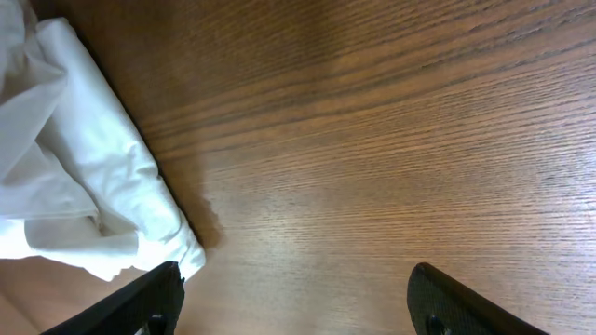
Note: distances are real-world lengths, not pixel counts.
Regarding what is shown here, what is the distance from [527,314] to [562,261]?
0.148ft

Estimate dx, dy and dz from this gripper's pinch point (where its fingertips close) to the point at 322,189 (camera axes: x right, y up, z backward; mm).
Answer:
(18, 20, -101)

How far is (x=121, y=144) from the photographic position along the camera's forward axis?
0.219 m

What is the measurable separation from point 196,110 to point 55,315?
71.2cm

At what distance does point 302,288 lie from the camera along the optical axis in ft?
0.834

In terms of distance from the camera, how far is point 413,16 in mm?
131

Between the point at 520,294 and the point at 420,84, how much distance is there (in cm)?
13.9

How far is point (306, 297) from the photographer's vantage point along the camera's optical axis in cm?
25.8

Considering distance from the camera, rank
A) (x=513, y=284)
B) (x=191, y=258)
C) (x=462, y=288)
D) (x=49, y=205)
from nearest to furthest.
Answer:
(x=462, y=288), (x=513, y=284), (x=49, y=205), (x=191, y=258)

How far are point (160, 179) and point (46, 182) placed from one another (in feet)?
0.243

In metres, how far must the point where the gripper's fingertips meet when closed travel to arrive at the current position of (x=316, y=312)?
0.193

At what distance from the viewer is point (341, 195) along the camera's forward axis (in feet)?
0.631

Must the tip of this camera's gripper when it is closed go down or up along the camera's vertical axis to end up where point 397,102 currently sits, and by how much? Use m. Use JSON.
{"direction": "up", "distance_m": 0.067}

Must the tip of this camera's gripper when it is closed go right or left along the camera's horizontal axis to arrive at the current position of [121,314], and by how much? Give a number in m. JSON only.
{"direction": "left", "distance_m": 0.037}

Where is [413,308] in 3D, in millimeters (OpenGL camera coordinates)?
(36, -44, -93)

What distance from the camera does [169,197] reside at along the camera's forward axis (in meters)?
0.242

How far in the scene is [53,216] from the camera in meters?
0.214

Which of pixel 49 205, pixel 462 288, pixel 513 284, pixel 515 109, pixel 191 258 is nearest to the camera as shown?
pixel 462 288

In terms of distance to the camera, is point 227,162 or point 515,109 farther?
point 227,162

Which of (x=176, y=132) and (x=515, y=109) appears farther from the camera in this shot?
(x=176, y=132)

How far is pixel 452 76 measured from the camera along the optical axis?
136 millimetres

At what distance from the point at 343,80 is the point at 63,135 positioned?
200 mm

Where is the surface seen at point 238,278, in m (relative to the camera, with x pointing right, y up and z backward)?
(-0.054, -0.106, -0.286)

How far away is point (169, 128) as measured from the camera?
0.738 feet

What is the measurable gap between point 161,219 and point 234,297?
12.0 cm

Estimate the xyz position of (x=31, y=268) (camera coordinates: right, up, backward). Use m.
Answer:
(-0.479, -0.185, -0.543)

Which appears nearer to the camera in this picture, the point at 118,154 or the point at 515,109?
the point at 515,109
